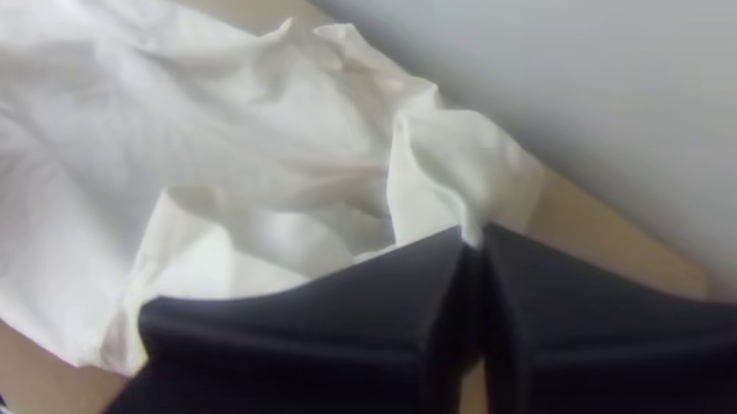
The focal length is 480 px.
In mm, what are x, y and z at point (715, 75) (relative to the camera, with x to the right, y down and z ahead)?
(482, -170, 519)

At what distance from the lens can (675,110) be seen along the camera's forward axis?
1.918ft

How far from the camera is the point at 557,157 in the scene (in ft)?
2.434

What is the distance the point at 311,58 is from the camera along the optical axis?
18.32 inches

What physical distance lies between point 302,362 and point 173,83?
1.508 ft

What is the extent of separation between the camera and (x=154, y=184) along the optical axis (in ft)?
1.235

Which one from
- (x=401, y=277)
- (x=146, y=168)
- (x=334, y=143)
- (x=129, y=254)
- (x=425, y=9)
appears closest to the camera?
(x=401, y=277)

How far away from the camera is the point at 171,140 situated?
0.406 metres

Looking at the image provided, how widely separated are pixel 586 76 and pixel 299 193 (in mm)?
474

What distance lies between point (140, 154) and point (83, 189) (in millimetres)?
63

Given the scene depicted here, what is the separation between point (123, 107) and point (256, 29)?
0.202m

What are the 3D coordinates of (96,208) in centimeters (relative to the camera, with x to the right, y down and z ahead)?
(-22.4, 1.3, 34.4)

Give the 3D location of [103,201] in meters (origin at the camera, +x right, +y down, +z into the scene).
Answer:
(-0.220, 0.007, 0.350)

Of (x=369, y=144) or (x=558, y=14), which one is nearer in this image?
(x=369, y=144)

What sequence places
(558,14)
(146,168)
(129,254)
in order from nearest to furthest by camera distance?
(129,254) → (146,168) → (558,14)

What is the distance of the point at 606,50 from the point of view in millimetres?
594

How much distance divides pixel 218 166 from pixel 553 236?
0.347 metres

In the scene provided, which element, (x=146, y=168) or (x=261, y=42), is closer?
(x=146, y=168)

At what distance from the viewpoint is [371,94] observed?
1.593 feet

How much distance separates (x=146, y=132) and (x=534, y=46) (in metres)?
0.548

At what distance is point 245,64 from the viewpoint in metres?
0.459

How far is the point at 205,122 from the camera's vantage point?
431mm

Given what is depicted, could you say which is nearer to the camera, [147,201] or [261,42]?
[147,201]
